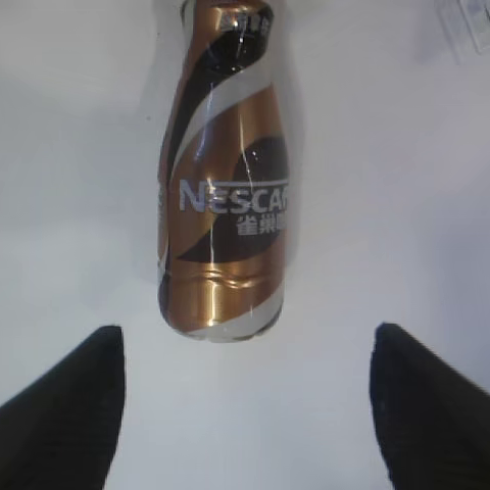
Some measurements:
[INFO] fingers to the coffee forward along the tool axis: 8.6 cm
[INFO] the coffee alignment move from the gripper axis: Left 0.8 cm, up 1.9 cm
